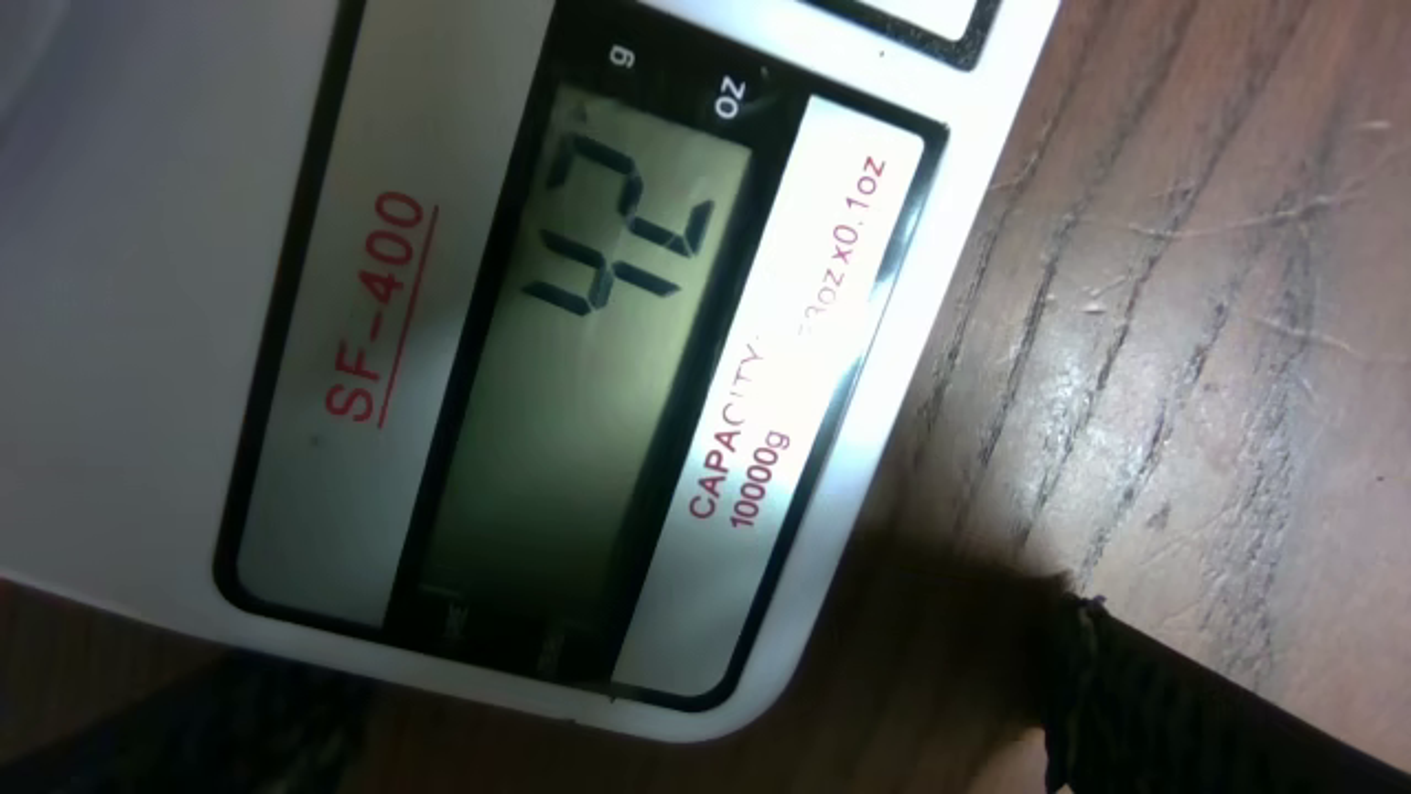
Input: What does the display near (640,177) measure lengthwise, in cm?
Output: 5.3 centimetres
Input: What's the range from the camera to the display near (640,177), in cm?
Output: 7.0 centimetres
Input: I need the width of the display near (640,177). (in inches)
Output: 0.8 inches
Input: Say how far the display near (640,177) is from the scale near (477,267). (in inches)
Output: 0.7 inches
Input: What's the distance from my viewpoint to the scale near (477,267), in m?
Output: 0.070 metres
